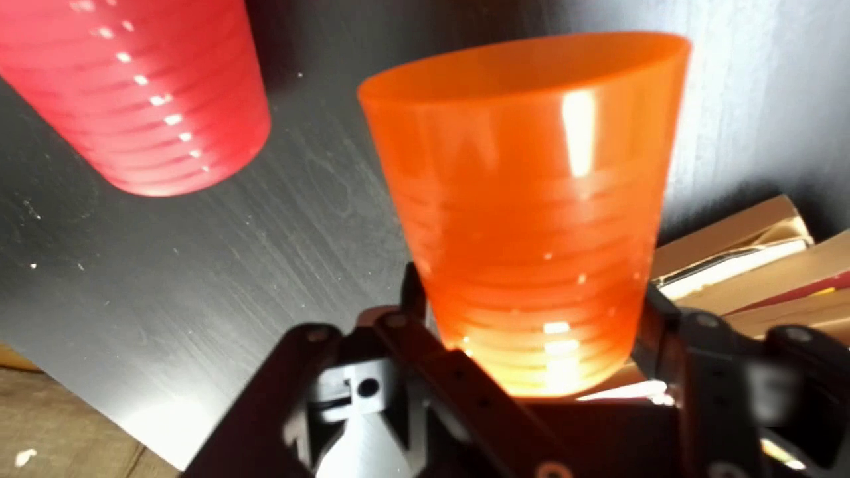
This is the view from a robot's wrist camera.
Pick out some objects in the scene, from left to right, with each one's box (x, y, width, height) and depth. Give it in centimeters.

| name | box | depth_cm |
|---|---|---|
| red plastic cup | [0, 0, 270, 196] | 13.1 |
| book | [650, 195, 163, 106] | 19.1 |

